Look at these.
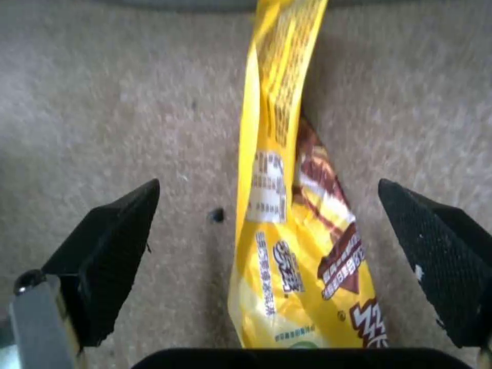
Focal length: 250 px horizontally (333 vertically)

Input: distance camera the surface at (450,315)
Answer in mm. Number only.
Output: 79
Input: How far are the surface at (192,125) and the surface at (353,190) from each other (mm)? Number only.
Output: 123
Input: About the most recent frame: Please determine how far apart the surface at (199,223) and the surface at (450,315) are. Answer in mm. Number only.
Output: 138
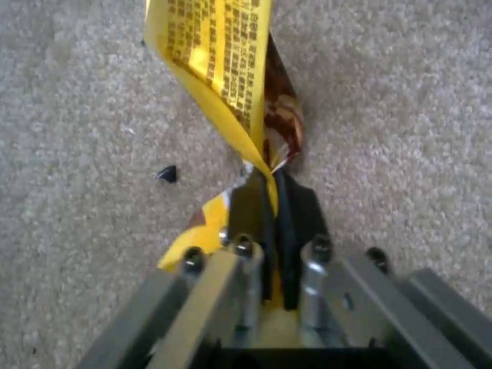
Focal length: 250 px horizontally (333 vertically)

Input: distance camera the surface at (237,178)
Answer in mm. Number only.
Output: 139
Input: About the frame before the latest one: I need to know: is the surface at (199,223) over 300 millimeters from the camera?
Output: no
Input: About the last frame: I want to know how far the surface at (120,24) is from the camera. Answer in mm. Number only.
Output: 164
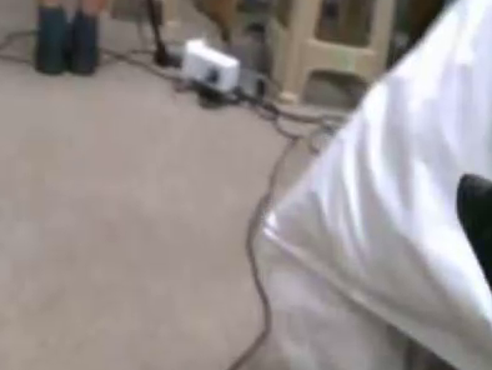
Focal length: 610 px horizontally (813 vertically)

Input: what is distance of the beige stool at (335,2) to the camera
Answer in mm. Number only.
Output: 1914
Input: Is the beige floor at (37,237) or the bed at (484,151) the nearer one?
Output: bed
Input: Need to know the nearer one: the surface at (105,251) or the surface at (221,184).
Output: surface at (105,251)
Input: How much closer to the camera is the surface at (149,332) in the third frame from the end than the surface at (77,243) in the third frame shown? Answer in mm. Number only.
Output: 893
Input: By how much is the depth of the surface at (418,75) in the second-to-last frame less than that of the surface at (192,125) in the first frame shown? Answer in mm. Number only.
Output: 57
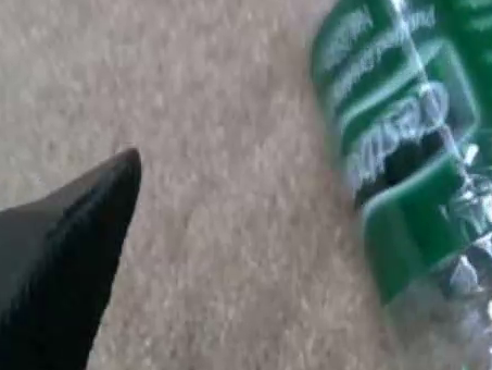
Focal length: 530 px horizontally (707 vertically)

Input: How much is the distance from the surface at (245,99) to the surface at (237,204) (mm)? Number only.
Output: 31
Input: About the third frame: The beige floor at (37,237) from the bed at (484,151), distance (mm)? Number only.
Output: 732
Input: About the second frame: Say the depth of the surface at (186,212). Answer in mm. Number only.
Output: 136
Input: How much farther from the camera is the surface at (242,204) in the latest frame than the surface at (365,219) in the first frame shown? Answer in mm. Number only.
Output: 31
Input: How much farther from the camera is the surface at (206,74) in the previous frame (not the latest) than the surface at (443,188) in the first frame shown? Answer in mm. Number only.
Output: 1628
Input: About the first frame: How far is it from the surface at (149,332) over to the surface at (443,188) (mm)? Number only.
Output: 203
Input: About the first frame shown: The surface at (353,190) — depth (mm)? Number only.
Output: 167
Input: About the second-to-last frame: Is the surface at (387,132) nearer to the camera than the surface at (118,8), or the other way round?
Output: surface at (387,132)
